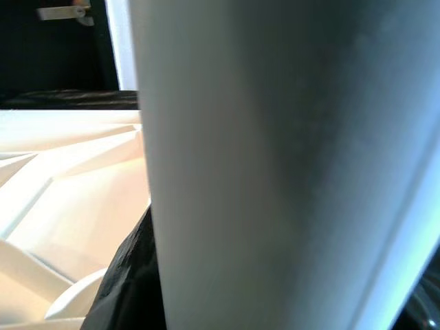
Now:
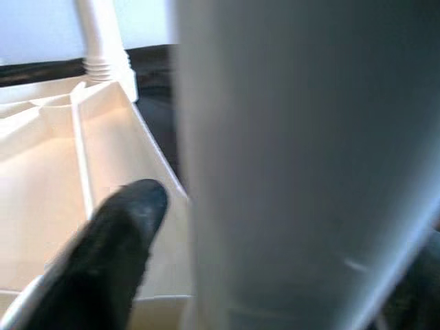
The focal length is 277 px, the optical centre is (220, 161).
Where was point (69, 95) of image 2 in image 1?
hidden
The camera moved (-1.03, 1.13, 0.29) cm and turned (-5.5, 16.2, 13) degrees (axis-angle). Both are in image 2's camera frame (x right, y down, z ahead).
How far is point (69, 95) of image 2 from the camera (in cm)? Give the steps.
Match in image 1: hidden, so can't triangulate
Estimated depth ≈ 26.4 cm
